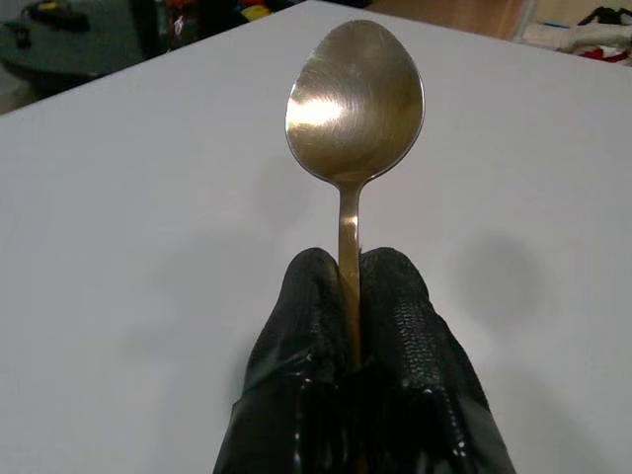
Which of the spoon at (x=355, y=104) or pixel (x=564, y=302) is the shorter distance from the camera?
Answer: The spoon at (x=355, y=104).
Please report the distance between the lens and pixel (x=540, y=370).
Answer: About 18.3 centimetres.
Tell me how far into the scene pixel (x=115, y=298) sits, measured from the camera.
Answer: About 20.6 centimetres.
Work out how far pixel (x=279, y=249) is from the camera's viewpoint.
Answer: About 23.3 centimetres.
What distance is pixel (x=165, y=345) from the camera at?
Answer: About 18.9 centimetres.
